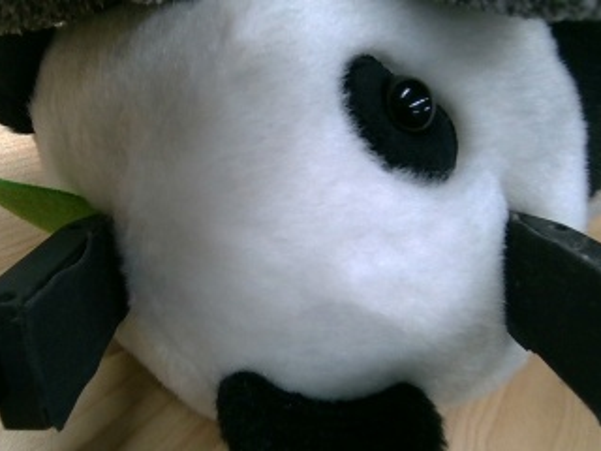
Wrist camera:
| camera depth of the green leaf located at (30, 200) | 9.1 centimetres. |
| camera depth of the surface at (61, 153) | 9.4 centimetres. |
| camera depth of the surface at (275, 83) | 7.2 centimetres. |
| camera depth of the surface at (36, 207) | 9.1 centimetres. |
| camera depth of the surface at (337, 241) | 7.7 centimetres. |
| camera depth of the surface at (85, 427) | 9.4 centimetres. |
